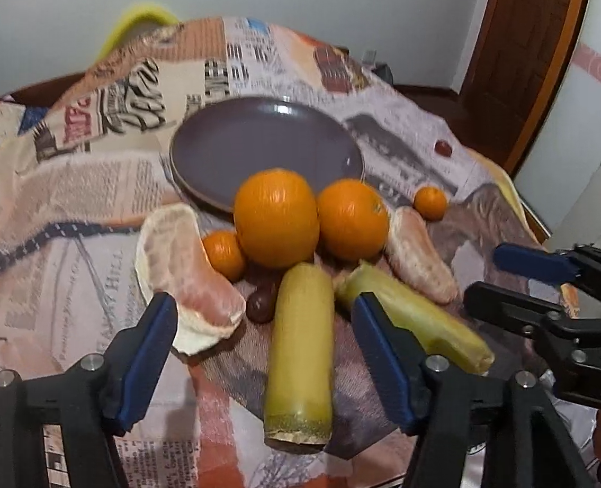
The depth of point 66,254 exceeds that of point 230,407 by 0.03 m.
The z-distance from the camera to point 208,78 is 0.49 m.
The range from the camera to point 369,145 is 0.37 m.
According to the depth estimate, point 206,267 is 0.20 m from the camera.
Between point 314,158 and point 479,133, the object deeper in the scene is point 479,133.
